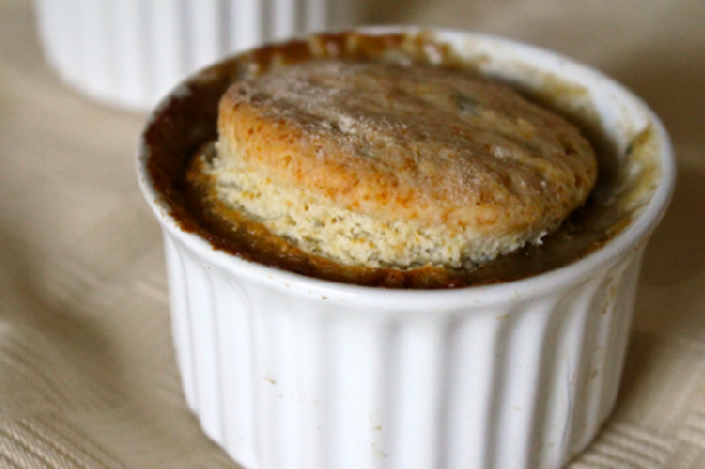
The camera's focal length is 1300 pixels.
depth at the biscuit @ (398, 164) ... 22.2 cm
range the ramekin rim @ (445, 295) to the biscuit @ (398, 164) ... 2.7 cm
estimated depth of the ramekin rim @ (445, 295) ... 20.8 cm
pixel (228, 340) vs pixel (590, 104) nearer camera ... pixel (228, 340)
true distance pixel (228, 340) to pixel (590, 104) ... 9.3 cm
